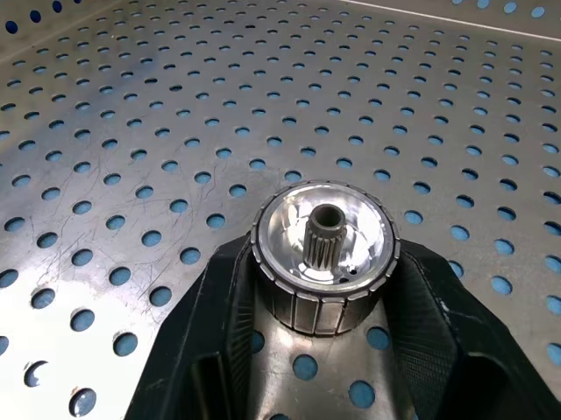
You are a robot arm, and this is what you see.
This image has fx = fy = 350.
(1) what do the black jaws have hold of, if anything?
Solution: they're holding a cylindrical metal part with a ridged outer edge.
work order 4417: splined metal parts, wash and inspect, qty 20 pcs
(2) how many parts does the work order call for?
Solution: 20 pcs
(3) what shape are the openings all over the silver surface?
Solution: round
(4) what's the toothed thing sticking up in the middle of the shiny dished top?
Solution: it's a small splined metal post with a hole in its end.
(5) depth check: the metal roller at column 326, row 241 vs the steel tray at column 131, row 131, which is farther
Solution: The steel tray, I'd say.
